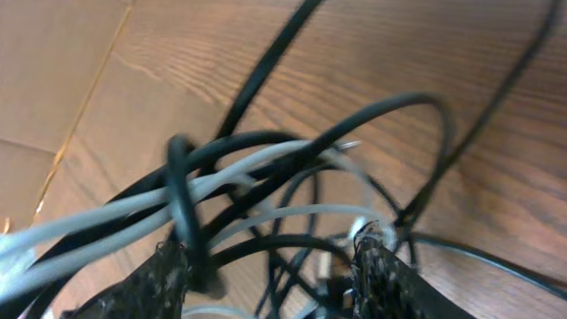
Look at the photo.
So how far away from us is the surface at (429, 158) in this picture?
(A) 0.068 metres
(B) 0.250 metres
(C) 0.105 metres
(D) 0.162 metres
(B)
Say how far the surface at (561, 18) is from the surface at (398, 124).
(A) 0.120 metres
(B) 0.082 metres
(A)
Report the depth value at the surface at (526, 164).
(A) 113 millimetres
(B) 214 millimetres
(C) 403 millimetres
(B)
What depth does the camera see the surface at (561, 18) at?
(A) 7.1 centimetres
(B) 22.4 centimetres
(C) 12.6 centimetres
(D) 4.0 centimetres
(B)
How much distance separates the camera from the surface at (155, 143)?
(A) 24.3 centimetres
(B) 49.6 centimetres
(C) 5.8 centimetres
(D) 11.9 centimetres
(B)
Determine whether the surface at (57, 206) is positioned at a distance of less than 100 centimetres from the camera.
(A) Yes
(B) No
(A)
